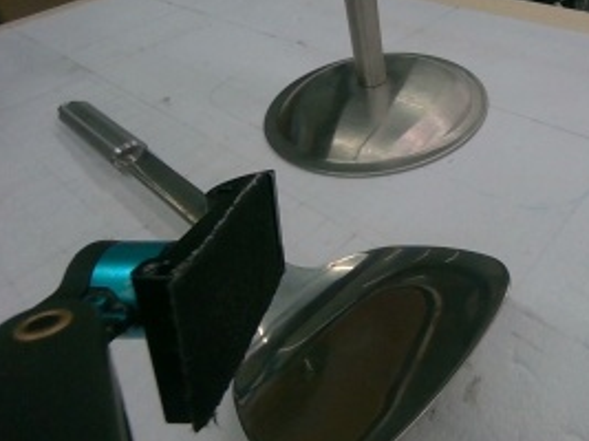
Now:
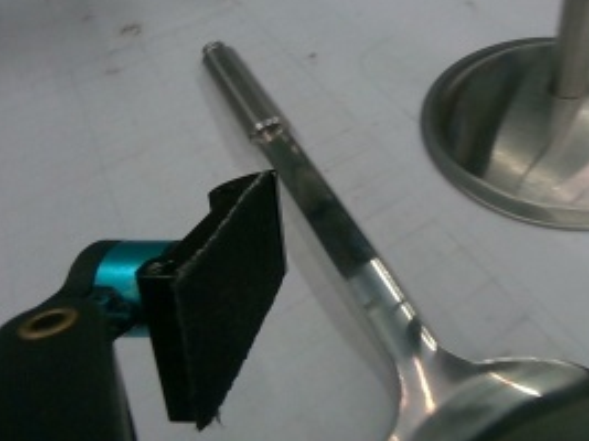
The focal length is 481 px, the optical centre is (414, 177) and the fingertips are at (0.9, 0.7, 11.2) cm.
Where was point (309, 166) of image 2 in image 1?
[170, 170]
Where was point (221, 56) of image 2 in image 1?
[77, 109]
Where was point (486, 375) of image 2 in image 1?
[328, 273]
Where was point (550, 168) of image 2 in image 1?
[373, 138]
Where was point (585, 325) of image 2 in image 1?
[399, 228]
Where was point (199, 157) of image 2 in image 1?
[65, 190]
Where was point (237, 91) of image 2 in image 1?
[96, 132]
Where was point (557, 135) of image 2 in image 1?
[376, 116]
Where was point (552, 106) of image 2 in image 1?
[367, 96]
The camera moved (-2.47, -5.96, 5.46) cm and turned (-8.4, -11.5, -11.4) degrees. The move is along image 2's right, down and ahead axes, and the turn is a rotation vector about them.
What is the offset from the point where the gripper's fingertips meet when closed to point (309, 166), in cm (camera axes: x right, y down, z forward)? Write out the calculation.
Match in image 1: (170, 170)
Lens distortion: small
Corrected for the turn = (170, 170) rotated by (8.4, 11.5, 11.4) degrees = (290, 66)
Shift in y = 66 - 166 = -100 px
Pixels from centre = 66 - 177 = -111 px
Depth = (focal length × move down - pixels from centre × move ahead) / shift = (481 × (-5.96) - (-111) × 5.46) / (-100) = (-2866.76 - (-606.06)) / (-100) = -2260.7 / (-100) = 22.6 cm
Right of the camera = (x - centre x) × depth / focal length = (309 - 414) × 22.6 / 481 = -4.9 cm
Down from the camera = (y - centre y) × depth / focal length = (166 - 177) × 22.6 / 481 = -0.5 cm
Offset = (right, down, depth) - fingertips = (-4.9, -0.5, 22.6) - (0.9, 0.7, 11.2) = (-5.8, -1.2, 11.4) cm
Would the fingertips close on that exact spot? no
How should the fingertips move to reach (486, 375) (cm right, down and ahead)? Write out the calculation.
Match in image 1: (328, 273)
Lens distortion: small
Corrected for the turn = (328, 273) rotated by (8.4, 11.5, 11.4) degrees = (416, 192)
Shift in y = 192 - 375 = -183 px
Pixels from centre = 192 - 177 = 15 px
Depth = (focal length × move down - pixels from centre × move ahead) / shift = (481 × (-5.96) - 15 × 5.46) / (-183) = (-2866.76 - 81.9) / (-183) = -2948.66 / (-183) = 16.1 cm
Right of the camera = (x - centre x) × depth / focal length = (486 - 414) × 16.1 / 481 = 2.4 cm
Down from the camera = (y - centre y) × depth / focal length = (375 - 177) × 16.1 / 481 = 6.6 cm
Offset = (right, down, depth) - fingertips = (2.4, 6.6, 16.1) - (0.9, 0.7, 11.2) = (1.5, 5.9, 4.9) cm
Would the fingertips close on that exact spot? no
